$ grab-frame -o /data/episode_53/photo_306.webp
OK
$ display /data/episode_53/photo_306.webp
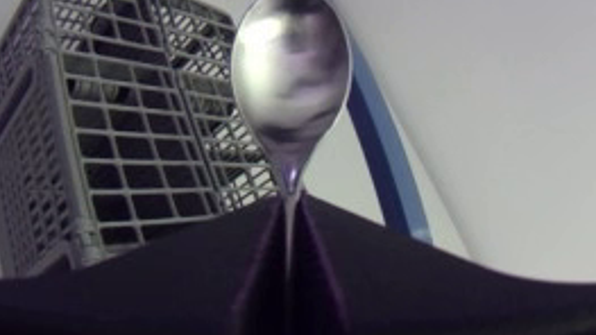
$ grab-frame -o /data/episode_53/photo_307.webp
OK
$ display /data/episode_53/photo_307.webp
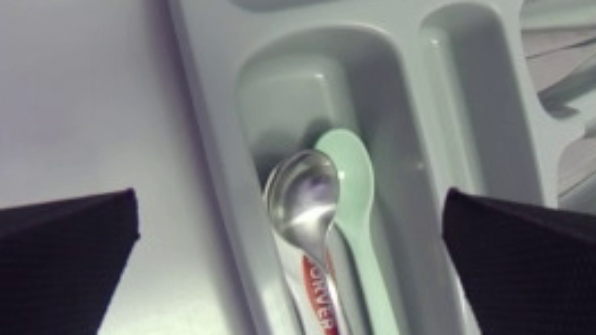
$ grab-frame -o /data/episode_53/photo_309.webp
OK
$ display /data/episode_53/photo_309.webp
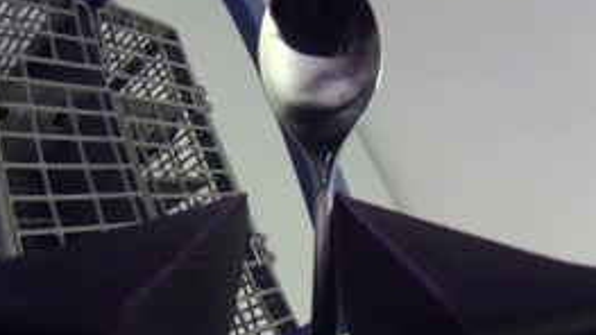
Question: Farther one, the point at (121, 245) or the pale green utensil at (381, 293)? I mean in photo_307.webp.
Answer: pale green utensil at (381, 293)

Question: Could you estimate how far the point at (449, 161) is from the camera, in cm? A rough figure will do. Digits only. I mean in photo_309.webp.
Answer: 73

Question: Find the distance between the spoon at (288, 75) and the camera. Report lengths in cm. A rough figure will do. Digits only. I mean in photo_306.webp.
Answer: 11

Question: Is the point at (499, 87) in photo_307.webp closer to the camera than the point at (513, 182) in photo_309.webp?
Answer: Yes

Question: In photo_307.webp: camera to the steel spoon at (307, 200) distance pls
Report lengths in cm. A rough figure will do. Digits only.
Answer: 18

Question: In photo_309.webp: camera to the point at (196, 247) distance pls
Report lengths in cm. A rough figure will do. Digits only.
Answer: 7

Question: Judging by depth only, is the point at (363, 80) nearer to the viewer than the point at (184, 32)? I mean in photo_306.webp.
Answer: Yes

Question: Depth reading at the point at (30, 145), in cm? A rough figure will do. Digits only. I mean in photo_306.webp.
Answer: 23

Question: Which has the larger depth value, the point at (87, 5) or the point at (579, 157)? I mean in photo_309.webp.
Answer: point at (579, 157)

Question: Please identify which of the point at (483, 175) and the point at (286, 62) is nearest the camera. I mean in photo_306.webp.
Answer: point at (286, 62)

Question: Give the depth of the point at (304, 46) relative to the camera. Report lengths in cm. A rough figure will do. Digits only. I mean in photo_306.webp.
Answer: 11

